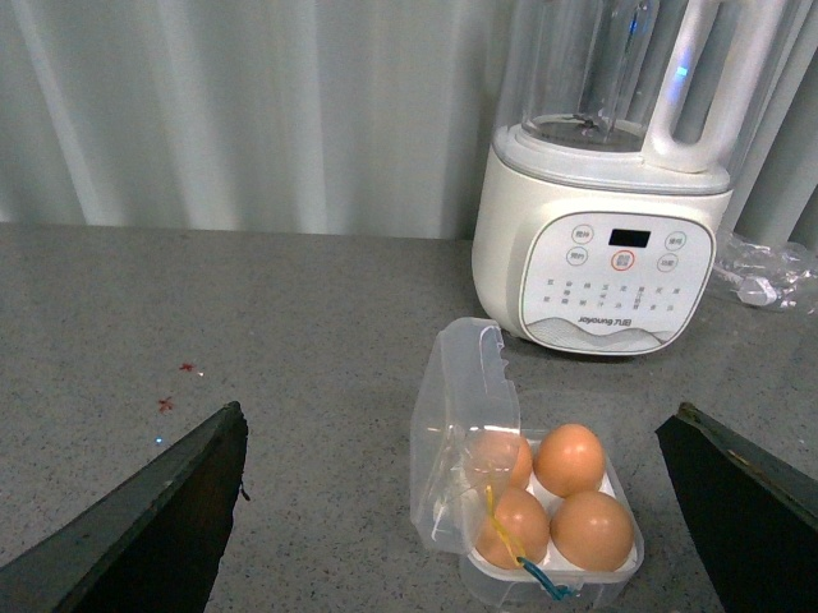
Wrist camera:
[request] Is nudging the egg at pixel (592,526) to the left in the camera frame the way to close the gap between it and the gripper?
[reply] Yes
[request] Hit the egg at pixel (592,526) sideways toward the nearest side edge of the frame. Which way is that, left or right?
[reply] Right
